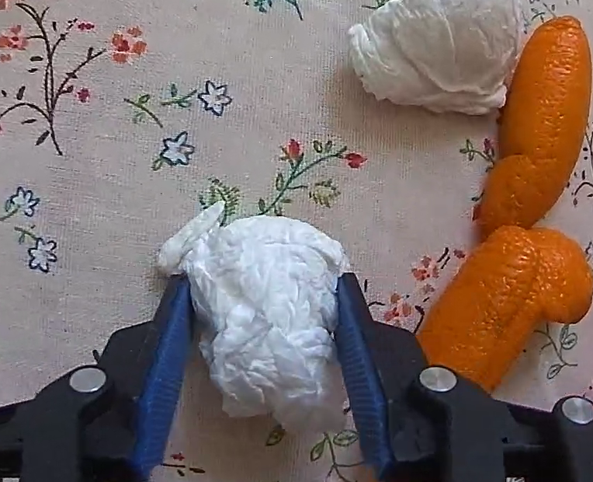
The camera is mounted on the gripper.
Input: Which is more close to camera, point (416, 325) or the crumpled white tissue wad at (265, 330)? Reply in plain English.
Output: The crumpled white tissue wad at (265, 330) is nearer.
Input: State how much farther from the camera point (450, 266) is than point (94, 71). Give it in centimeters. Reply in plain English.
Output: 2.9 centimetres behind.
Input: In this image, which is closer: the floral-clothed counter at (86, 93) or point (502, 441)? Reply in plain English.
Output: Closer: point (502, 441)
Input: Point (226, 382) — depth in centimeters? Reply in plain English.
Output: I'd say 10.7 centimetres.
